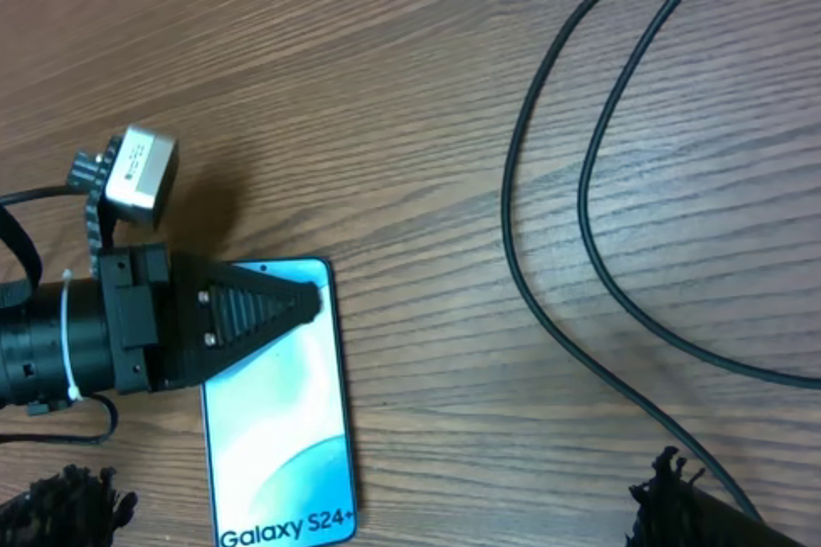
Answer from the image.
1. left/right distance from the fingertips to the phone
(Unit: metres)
left 0.060
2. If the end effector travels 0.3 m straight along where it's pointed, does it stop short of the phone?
No.
